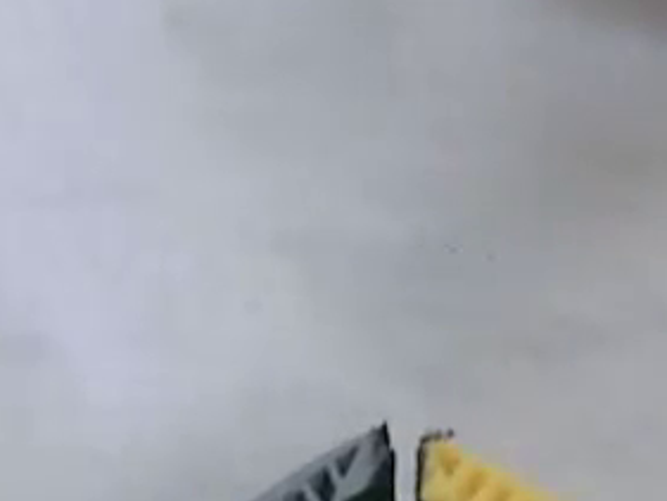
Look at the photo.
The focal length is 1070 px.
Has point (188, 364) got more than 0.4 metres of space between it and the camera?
no
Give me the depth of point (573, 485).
0.17 metres
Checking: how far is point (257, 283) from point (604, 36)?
0.08 metres
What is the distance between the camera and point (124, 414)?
0.19 metres
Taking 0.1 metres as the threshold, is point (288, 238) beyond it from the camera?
yes
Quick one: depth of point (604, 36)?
0.20 metres
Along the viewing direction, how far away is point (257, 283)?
0.20 metres
